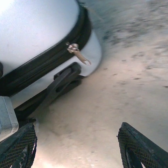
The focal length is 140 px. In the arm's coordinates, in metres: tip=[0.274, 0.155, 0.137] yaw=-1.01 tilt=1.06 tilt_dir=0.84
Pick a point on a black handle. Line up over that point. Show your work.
Black handle: at (61, 84)
Spot straight below the gripper: (118, 145)
Gap right in the image ≈ -0.061 m
Gap up in the image ≈ 0.085 m
Image right, in the arm's axes = (cos(yaw), sin(yaw)) = (cos(-1.01), sin(-1.01)) = (0.532, -0.847)
Image up, in the arm's axes = (-sin(yaw), cos(yaw)) = (0.847, 0.532)
Move = gap right · image right + gap up · image up = -0.061 · (0.532, -0.847) + 0.085 · (0.847, 0.532) = (0.040, 0.097) m
New position = tip + move = (0.274, 0.155) + (0.040, 0.097) = (0.314, 0.252) m
Distance to move = √(0.040² + 0.097²) = 0.105 m
Lined up already (within 0.02 m)? 0.105 ≥ 0.02, so no
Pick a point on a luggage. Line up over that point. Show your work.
Luggage: at (22, 31)
Spot straight below the gripper: (118, 145)
Gap right in the image ≈ -0.058 m
Gap up in the image ≈ 0.111 m
Image right, in the arm's axes = (cos(yaw), sin(yaw)) = (cos(-1.01), sin(-1.01)) = (0.532, -0.847)
Image up, in the arm's axes = (-sin(yaw), cos(yaw)) = (0.847, 0.532)
Move = gap right · image right + gap up · image up = -0.058 · (0.532, -0.847) + 0.111 · (0.847, 0.532) = (0.063, 0.108) m
New position = tip + move = (0.274, 0.155) + (0.063, 0.108) = (0.337, 0.263) m
Distance to move = √(0.063² + 0.108²) = 0.125 m
Lined up already (within 0.02 m)? 0.125 ≥ 0.02, so no
